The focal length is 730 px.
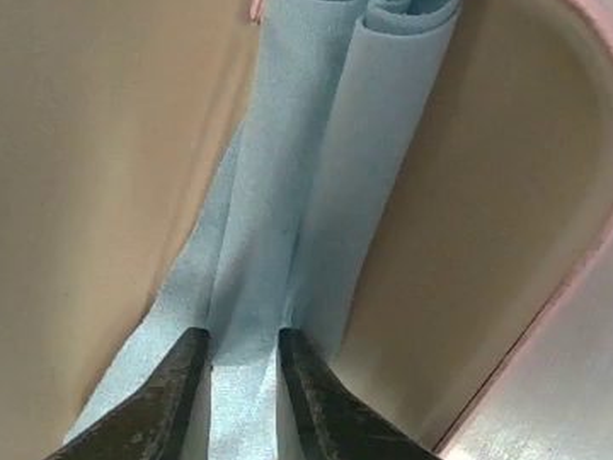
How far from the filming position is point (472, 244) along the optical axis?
0.12 meters

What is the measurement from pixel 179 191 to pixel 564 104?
0.233ft

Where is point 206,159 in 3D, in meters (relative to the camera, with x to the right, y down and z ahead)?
(-0.019, -0.013, 0.139)

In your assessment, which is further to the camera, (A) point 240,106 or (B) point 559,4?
(A) point 240,106

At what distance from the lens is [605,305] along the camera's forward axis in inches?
4.48

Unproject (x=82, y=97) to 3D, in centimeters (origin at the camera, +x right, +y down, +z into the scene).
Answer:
(-3.8, -2.2, 12.3)

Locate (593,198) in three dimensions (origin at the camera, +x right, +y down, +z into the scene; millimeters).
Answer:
(41, -4, 109)

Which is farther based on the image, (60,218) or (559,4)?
(60,218)

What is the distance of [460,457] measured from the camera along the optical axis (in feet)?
0.45

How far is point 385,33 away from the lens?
0.344 feet

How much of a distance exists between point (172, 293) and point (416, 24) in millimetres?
73

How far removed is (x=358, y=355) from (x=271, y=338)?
17mm

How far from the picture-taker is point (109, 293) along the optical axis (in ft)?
0.48

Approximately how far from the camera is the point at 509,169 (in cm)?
11.5

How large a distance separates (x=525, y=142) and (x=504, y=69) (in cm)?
1.1

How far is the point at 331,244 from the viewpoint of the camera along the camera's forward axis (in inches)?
4.87

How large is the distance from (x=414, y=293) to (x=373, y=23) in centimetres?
4.9

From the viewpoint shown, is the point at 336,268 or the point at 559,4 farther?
the point at 336,268

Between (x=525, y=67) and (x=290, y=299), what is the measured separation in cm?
5.5

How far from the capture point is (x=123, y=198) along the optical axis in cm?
13.8

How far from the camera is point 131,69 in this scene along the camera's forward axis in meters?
0.13
